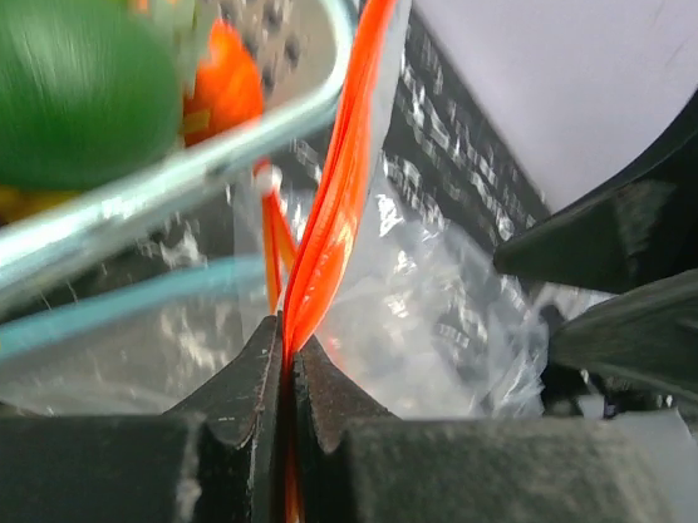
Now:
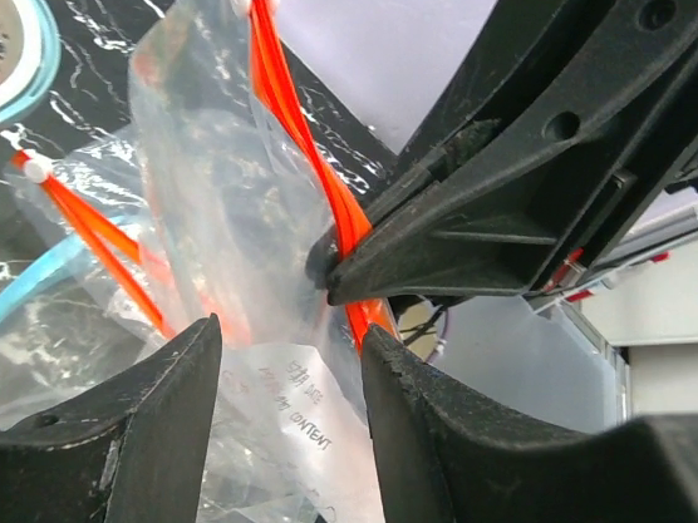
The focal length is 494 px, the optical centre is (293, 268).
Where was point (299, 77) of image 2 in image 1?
[481, 128]
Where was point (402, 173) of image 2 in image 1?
moved
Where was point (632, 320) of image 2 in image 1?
out of view
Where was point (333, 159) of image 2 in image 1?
[503, 218]
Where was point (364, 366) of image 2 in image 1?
on the gripper
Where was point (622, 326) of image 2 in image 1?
out of view
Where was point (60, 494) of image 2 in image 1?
on the gripper
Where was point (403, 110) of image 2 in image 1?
[579, 181]
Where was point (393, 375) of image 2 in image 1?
on the gripper
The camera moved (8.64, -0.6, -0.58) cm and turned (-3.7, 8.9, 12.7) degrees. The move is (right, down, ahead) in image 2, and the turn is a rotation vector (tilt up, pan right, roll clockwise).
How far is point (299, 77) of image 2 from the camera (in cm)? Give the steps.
Same point in image 1: (481, 128)
Lens distortion: small
Corrected for the turn = (481, 128) rotated by (3.7, -8.9, -12.7) degrees = (364, 70)
Parallax in x = 364 - 299 = 65 px
Pixels from centre = 364 - 293 = 71 px
Depth = (focal length * move right - pixels from centre * move ahead) / parallax = (494 * 8.64 - 71 * (-0.58)) / 65 = (4268.16 - (-41.18)) / 65 = 4309.34 / 65 = 66.3 cm
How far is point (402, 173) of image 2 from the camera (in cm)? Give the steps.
Same point in image 1: it moved, so can't triangulate
Depth ≈ 15.6 cm
